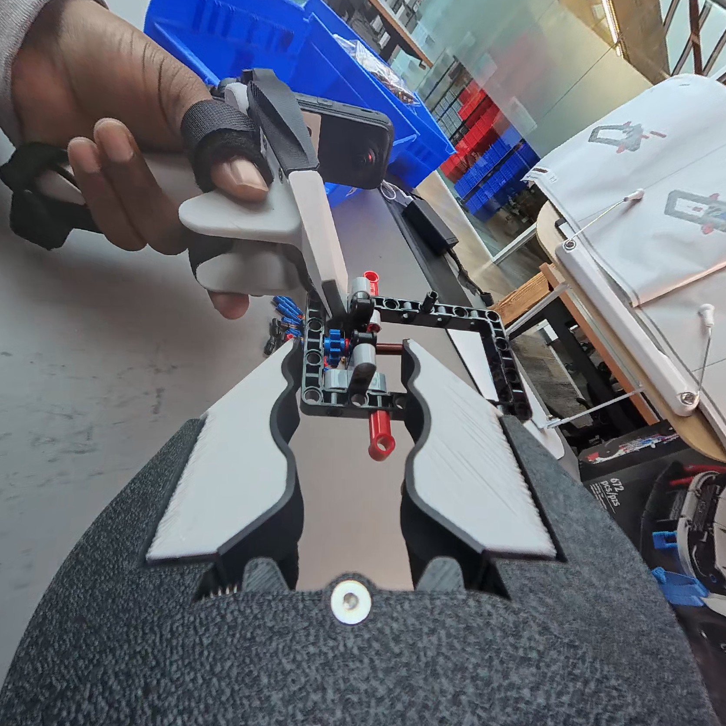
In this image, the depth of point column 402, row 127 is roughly 0.53 m.
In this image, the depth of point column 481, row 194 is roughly 4.75 m.
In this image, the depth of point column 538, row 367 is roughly 3.07 m.
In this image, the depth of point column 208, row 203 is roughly 0.15 m.
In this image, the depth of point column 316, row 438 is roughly 0.24 m.
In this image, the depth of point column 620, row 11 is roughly 3.90 m.
